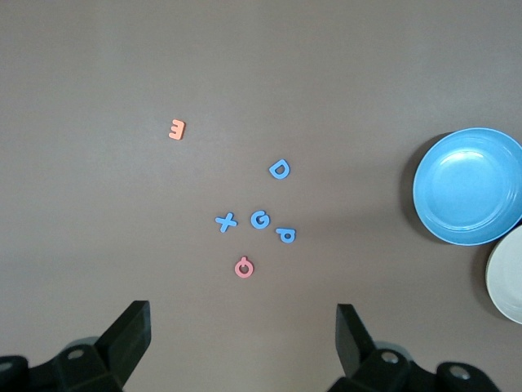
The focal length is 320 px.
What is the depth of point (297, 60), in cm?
51.2
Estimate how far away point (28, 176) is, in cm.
54.6
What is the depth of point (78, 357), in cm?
10.4
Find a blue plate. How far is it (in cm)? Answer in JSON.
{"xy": [468, 175], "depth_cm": 54.0}
